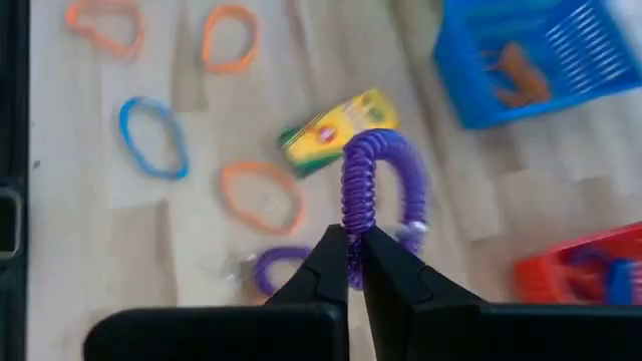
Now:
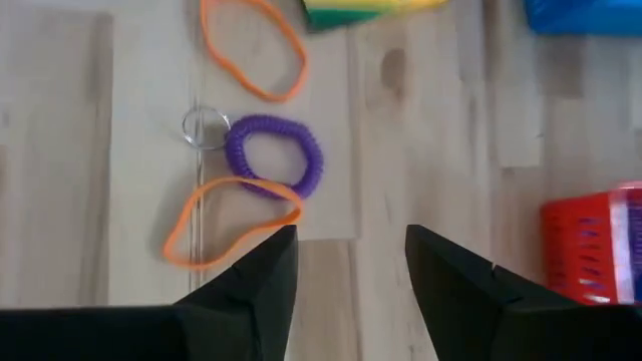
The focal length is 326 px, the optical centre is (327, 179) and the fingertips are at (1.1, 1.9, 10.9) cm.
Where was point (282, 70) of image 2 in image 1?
[285, 209]
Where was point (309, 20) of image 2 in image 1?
[299, 169]
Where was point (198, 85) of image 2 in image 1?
[230, 236]
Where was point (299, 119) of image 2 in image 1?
[301, 243]
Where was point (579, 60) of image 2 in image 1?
[512, 142]
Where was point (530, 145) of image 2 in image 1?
[489, 217]
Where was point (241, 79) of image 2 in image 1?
[258, 223]
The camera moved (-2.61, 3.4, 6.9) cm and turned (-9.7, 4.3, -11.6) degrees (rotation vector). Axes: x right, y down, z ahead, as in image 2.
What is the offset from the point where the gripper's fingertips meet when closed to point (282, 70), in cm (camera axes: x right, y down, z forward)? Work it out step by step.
Match in image 1: (285, 209)
Lens distortion: small
Corrected for the turn = (285, 209) rotated by (9.7, -4.3, 11.6) degrees = (260, 142)
Shift in y = 142 - 70 = 72 px
Pixels from centre = 142 - 179 = -37 px
Depth = (focal length * move down - pixels from centre * move ahead) / shift = (326 * 3.4 - (-37) * 6.9) / 72 = (1108.4 - (-255.3)) / 72 = 1363.7 / 72 = 18.9 cm
Right of the camera = (x - centre x) * depth / focal length = (282 - 327) * 18.9 / 326 = -2.6 cm
Down from the camera = (y - centre y) * depth / focal length = (70 - 179) * 18.9 / 326 = -6.3 cm
Offset = (right, down, depth) - fingertips = (-2.6, -6.3, 18.9) - (1.1, 1.9, 10.9) = (-3.7, -8.2, 8.0) cm
Between the fingers? no
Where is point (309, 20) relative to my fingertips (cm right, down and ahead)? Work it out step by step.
Match in image 1: (299, 169)
Lens distortion: small
Corrected for the turn = (299, 169) rotated by (9.7, -4.3, 11.6) degrees = (282, 105)
Shift in y = 105 - 20 = 85 px
Pixels from centre = 105 - 179 = -74 px
Depth = (focal length * move down - pixels from centre * move ahead) / shift = (326 * 3.4 - (-74) * 6.9) / 85 = (1108.4 - (-510.6)) / 85 = 1619 / 85 = 19.0 cm
Right of the camera = (x - centre x) * depth / focal length = (309 - 327) * 19.0 / 326 = -1.0 cm
Down from the camera = (y - centre y) * depth / focal length = (20 - 179) * 19.0 / 326 = -9.3 cm
Offset = (right, down, depth) - fingertips = (-1.0, -9.3, 19.0) - (1.1, 1.9, 10.9) = (-2.1, -11.2, 8.1) cm
Between the fingers? no
